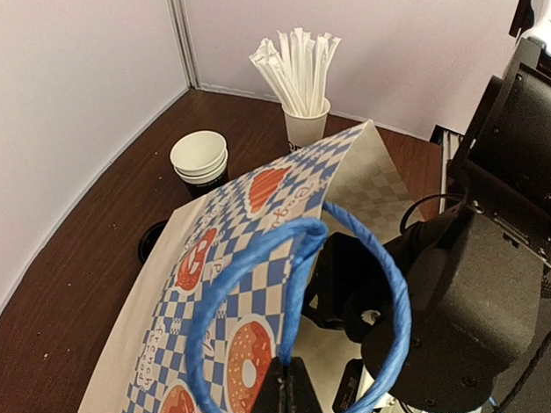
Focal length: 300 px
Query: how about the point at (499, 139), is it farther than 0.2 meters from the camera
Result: No.
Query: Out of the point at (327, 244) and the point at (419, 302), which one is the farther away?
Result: point at (327, 244)
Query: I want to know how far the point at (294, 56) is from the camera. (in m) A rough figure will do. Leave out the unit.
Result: 0.46
